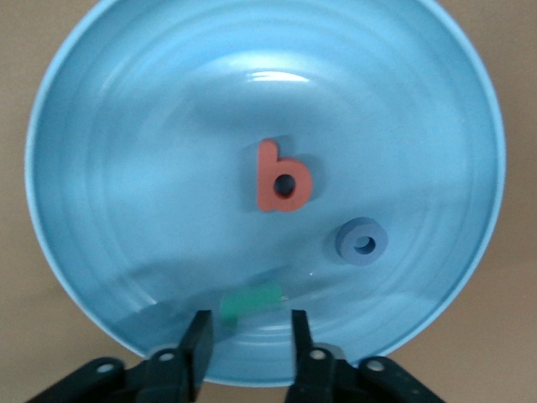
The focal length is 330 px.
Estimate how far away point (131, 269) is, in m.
0.157
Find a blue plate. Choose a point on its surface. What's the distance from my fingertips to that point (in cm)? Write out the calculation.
Where the fingertips would meet: at (250, 328), depth: about 16.4 cm
Blue plate: at (127, 167), depth: about 14.2 cm
Ahead = object depth - fingertip depth = 14.2 - 16.4 = -2.2 cm
Right of the fingertips: about -5.3 cm
Down from the fingertips: about -7.9 cm
Straight-line distance = sqrt(ahead^2 + right^2 + down^2) = sqrt((-2.2)^2 + (-5.3)^2 + (-7.9)^2) = 9.8 cm
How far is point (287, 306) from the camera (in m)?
0.176
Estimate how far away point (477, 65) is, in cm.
11.7
